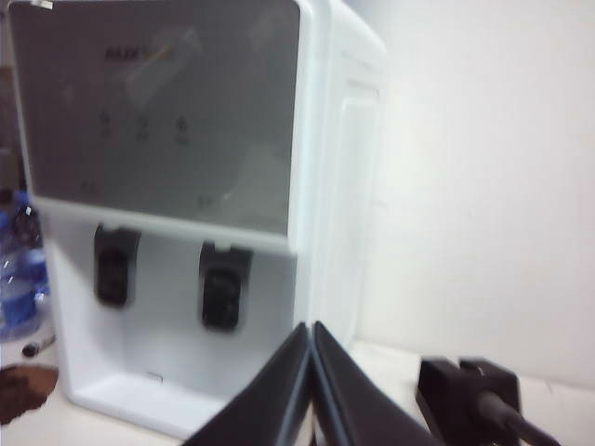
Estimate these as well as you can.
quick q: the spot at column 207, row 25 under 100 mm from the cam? no
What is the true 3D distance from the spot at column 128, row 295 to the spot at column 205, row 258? The segment joining the spot at column 128, row 295 and the spot at column 205, row 258 has a length of 89 mm.
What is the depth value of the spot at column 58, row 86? Seen from the camera, the spot at column 58, row 86 lies at a depth of 308 mm.
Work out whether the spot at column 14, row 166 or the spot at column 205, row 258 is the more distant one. Of the spot at column 14, row 166 and the spot at column 205, row 258, the more distant from the viewpoint is the spot at column 14, row 166.
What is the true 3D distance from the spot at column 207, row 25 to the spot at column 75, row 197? The spot at column 75, row 197 lies at a distance from the spot at column 207, row 25 of about 171 mm.
